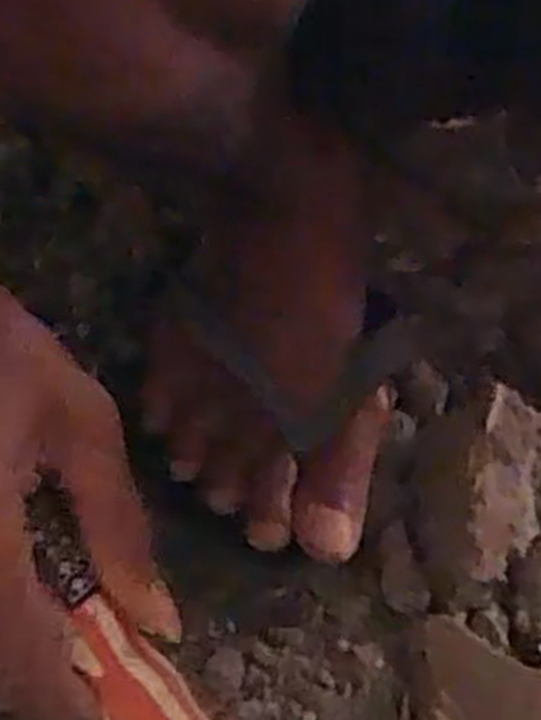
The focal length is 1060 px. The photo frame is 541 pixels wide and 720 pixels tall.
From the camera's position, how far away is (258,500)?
42.8 cm

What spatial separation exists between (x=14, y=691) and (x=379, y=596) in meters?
0.15

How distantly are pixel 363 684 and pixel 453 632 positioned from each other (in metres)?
0.04

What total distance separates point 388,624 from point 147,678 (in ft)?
0.50

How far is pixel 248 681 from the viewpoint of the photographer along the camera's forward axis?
1.373 ft

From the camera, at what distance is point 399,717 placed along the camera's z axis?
416 millimetres

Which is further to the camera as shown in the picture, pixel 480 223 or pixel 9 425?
pixel 480 223

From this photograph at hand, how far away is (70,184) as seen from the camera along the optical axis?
1.977 feet

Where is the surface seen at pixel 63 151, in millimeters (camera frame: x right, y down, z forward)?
(-121, -123, 609)

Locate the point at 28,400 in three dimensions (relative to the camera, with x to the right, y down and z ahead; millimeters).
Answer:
(-70, 11, 301)

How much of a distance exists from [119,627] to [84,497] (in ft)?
0.13

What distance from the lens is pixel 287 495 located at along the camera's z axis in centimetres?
42.7

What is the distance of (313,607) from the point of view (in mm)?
439

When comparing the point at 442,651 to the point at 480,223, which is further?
the point at 480,223

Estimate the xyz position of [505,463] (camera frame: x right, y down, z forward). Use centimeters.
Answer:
(9.9, 4.3, 45.8)

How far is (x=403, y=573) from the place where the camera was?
1.463 feet

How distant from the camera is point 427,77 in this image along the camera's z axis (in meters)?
0.64

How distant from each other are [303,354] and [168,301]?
3.70 inches

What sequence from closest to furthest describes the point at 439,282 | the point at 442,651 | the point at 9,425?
the point at 9,425
the point at 442,651
the point at 439,282

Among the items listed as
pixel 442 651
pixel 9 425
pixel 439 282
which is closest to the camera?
pixel 9 425

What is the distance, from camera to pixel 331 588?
0.44 m

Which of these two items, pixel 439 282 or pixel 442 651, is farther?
pixel 439 282

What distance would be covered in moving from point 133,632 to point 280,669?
0.13 m
